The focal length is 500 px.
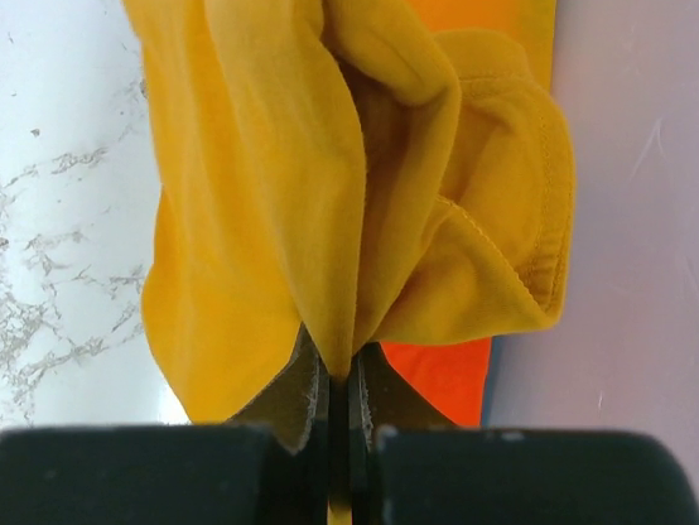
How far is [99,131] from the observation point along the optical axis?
0.358m

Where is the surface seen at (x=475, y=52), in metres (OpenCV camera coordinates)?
(0.031, -0.052, 0.123)

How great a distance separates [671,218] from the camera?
1.125 feet

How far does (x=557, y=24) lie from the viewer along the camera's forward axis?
47.5 centimetres

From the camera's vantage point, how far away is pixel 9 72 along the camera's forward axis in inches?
13.24

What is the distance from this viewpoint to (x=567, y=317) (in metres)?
0.417

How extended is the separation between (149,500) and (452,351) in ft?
1.312

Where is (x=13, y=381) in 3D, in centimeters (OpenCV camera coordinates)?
(-24.3, 8.6, 35.2)

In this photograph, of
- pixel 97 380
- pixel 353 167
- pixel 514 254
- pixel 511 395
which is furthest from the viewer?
pixel 511 395

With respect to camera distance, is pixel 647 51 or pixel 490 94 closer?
pixel 490 94

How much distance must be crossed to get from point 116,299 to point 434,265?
1.032 ft

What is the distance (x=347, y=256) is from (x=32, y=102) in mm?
340

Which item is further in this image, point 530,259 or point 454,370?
point 454,370

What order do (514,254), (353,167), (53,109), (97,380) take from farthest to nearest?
(97,380) > (53,109) > (514,254) > (353,167)

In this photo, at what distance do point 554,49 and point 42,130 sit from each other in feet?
1.472

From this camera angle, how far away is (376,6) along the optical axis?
110 mm

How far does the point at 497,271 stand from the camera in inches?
4.99

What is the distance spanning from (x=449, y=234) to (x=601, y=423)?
327mm

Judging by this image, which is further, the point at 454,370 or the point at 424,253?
the point at 454,370

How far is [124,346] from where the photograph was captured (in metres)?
0.375

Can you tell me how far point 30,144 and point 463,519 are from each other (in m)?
0.403

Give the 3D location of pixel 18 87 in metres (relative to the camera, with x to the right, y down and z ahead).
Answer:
(-0.230, -0.121, 0.339)

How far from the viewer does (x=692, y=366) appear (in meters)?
0.317
